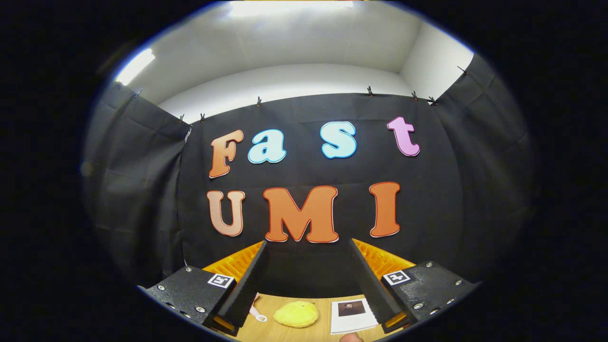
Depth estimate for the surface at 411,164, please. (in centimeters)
80.8 cm
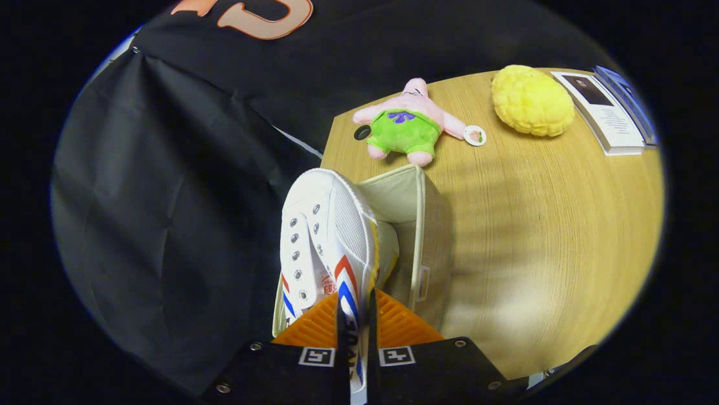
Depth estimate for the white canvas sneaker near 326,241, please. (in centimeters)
13.6 cm
